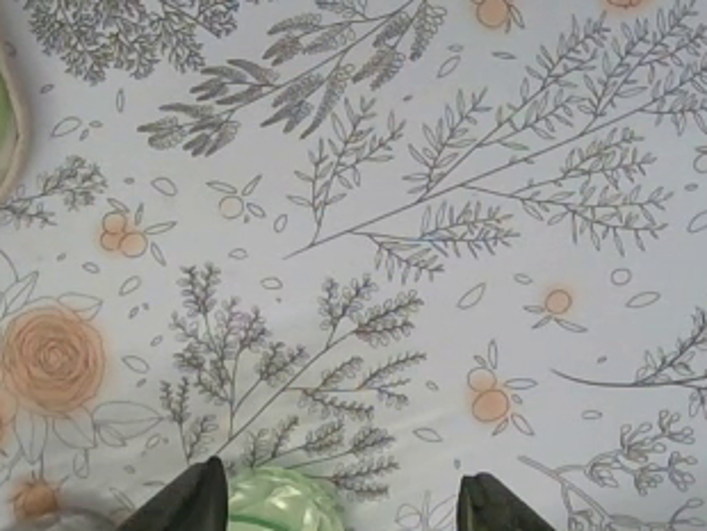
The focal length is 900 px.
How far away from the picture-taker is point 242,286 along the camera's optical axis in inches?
12.32

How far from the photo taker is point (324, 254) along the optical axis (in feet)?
1.020

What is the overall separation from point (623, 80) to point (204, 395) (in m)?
0.177

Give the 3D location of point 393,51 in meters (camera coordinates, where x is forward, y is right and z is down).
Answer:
(0.305, 0.013, -0.069)

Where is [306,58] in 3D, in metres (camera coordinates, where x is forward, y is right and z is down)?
(0.306, -0.016, -0.068)

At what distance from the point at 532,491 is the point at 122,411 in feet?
0.492

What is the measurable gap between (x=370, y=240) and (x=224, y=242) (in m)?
0.050

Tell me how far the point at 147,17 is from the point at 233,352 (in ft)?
0.379

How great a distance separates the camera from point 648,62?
0.301 m

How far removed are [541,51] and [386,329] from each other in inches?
4.12

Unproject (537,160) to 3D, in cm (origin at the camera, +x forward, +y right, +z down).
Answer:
(30.5, 6.1, -3.4)

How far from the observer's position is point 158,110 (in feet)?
1.017

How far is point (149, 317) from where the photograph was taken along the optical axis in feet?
1.035

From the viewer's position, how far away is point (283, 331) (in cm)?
31.3

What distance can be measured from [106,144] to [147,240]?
3.5 cm

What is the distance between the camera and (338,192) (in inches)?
12.17

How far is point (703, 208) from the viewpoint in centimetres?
30.3

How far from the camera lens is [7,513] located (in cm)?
32.4
